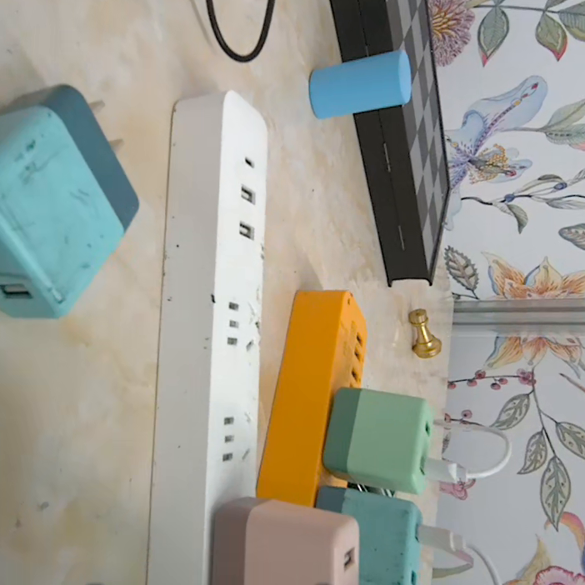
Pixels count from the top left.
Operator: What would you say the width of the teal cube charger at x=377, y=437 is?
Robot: 4.8 cm
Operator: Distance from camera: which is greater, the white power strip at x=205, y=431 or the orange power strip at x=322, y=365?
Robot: The orange power strip
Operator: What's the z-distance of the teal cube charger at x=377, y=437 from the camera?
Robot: 27.2 cm
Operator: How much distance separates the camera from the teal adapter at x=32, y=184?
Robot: 13.3 cm
